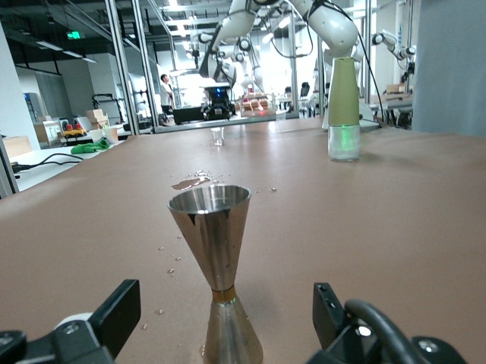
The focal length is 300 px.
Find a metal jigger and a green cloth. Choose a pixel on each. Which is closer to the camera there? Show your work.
Metal jigger: at (209, 214), depth ≈ 14.9 cm
Green cloth: at (88, 149), depth ≈ 137.9 cm
Comparison: 14.9 < 137.9
Closer to the camera: metal jigger
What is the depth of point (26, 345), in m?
0.10
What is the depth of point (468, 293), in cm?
23.7
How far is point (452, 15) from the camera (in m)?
1.53
